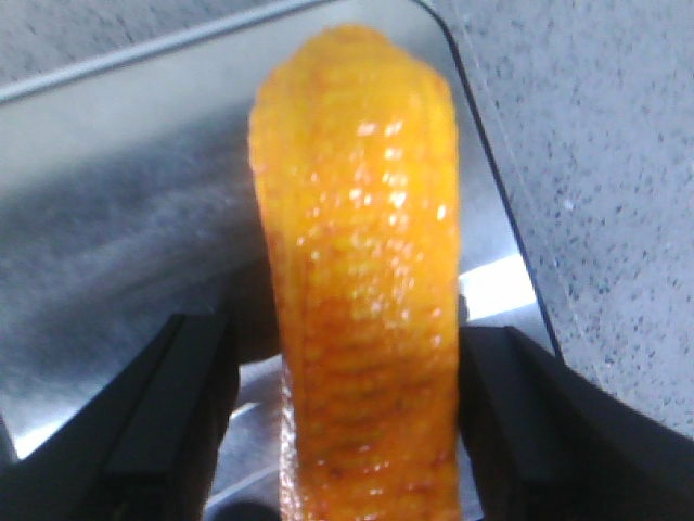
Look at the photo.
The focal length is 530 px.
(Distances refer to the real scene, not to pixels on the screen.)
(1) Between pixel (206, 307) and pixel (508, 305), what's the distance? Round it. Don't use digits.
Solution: Eight centimetres.
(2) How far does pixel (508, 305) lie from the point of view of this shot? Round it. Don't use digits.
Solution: Fifteen centimetres.
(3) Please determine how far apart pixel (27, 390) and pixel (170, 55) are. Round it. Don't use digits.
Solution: Nine centimetres.
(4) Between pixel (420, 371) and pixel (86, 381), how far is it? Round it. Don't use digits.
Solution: Nine centimetres.
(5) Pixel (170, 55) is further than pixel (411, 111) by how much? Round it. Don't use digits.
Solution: Four centimetres.
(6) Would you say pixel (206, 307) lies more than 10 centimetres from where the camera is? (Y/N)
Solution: Y.
